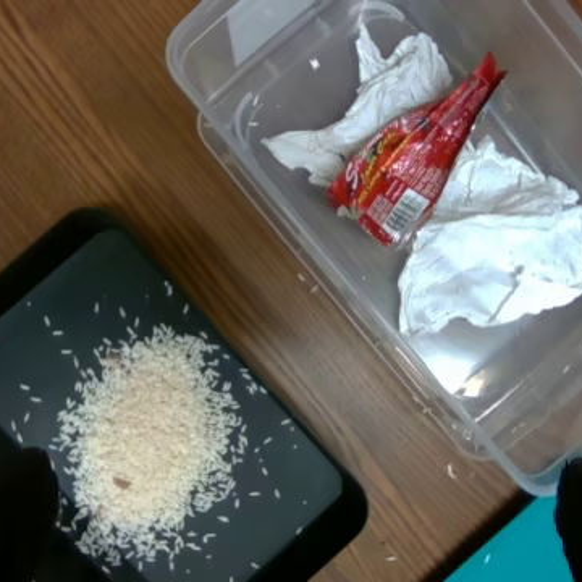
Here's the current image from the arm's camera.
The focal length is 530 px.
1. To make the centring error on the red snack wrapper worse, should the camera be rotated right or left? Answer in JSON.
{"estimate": "left"}
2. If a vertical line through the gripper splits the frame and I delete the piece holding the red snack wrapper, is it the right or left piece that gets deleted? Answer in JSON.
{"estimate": "right"}
